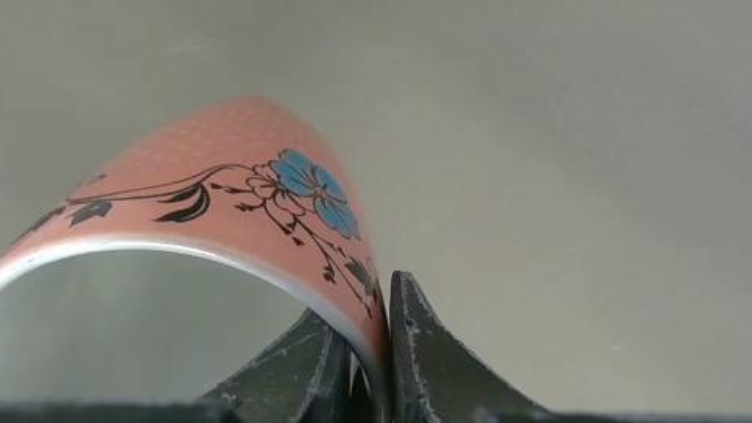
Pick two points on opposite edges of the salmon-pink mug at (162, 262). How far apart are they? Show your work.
Actual size ~ 6.5 cm
Edge pixels: (25, 232), (383, 312)
Size in pixels = sqrt((383 - 25)**2 + (312 - 232)**2) = 367 px
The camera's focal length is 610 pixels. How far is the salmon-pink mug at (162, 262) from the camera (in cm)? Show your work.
Distance from the camera = focal length * actual size / size in pixels = 610 * 6.5 / 367 = 10.8 cm
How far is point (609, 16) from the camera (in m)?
0.275
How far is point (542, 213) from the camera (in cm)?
30.2
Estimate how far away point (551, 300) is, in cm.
31.4
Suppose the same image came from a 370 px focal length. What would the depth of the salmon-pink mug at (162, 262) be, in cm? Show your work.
Distance from the camera = focal length * actual size / size in pixels = 370 * 6.5 / 367 = 6.6 cm
